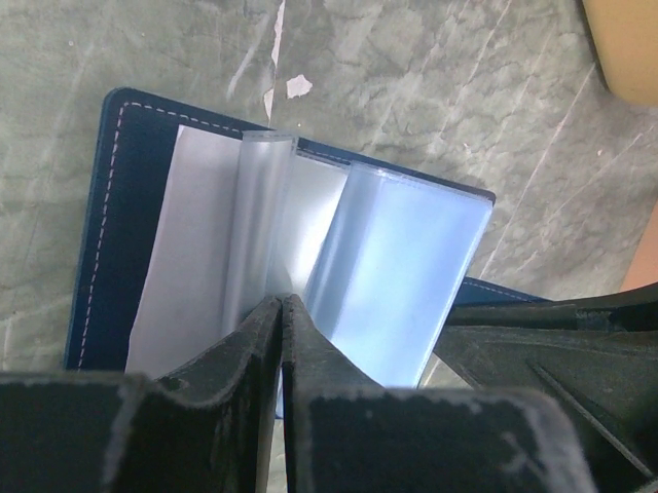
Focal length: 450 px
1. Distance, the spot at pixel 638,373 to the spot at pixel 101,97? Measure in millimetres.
186 mm
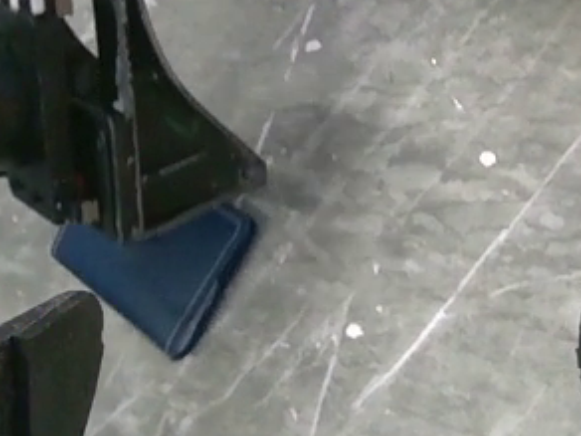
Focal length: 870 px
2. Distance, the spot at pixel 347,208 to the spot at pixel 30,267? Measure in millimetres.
202 mm
